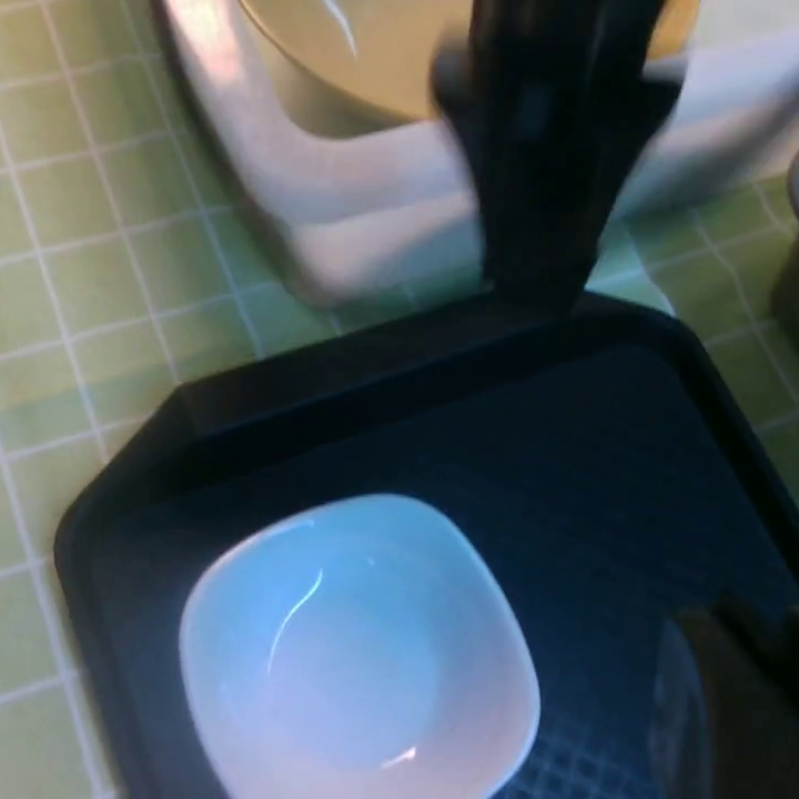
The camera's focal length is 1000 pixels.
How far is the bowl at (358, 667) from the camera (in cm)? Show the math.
Physical size: about 13.5 cm
Edge pixels: (180, 646), (526, 646)
Size in the image = 526 - 180 = 346 px
Depth = focal length * physical size / size in the image = 1000 * 13.5 / 346 = 39.0 cm
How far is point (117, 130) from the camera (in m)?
0.49
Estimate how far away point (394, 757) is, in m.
0.39
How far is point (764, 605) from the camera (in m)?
0.44
